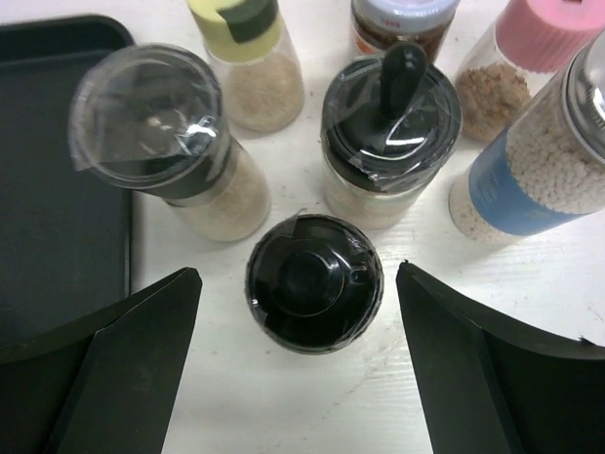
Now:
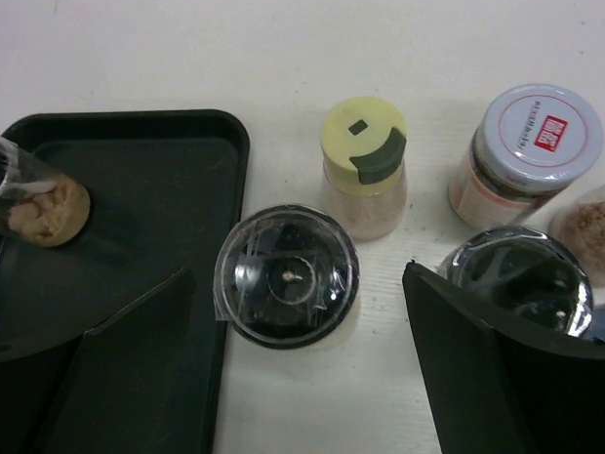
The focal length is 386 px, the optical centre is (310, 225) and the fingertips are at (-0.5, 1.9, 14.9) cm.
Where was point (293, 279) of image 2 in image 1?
[159, 127]
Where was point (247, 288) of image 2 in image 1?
[105, 130]
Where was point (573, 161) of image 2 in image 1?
out of view
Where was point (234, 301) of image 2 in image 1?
[93, 144]
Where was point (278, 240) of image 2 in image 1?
[136, 80]
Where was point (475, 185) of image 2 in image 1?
[361, 47]
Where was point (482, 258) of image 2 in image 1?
[354, 85]
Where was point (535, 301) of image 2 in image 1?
[405, 114]
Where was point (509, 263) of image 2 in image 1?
[378, 81]
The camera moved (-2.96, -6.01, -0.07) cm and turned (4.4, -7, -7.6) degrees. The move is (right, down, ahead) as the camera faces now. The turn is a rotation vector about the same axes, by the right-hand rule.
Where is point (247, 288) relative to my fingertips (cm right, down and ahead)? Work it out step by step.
Match in image 1: (105, 130)
Lens distortion: small
Corrected for the turn = (105, 130) rotated by (-4.4, 7, 7.6) degrees = (176, 144)
Shift in y = 144 − 288 = -144 px
Pixels from centre = 144 − 225 = -81 px
Depth = (focal length × move down − pixels from centre × move ahead) / shift = (386 × (-6.01) − (-81) × (-0.07)) / (-144) = (-2319.86 − 5.67) / (-144) = -2325.53 / (-144) = 16.1 cm
Right of the camera = (x − centre x) × depth / focal length = (247 − 310) × 16.1 / 386 = -2.6 cm
Down from the camera = (y − centre y) × depth / focal length = (288 − 225) × 16.1 / 386 = 2.6 cm
From the fingertips = (right, down, depth) − fingertips = (-2.6, 2.6, 16.1) − (-0.5, 1.9, 14.9) = (-2.1, 0.7, 1.2) cm
Would closing now pinch that exact spot? maybe
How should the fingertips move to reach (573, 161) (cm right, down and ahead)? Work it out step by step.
Match in image 1: out of view, so can't triangulate
Depth ≈ 19.7 cm
Right of the camera ≈ 13.7 cm
Down from the camera ≈ -3.3 cm
From the fingertips = (right, down, depth) − fingertips = (13.7, -3.3, 19.7) − (-0.5, 1.9, 14.9) = (14.2, -5.2, 4.8) cm
Would closing now pinch that exact spot? no
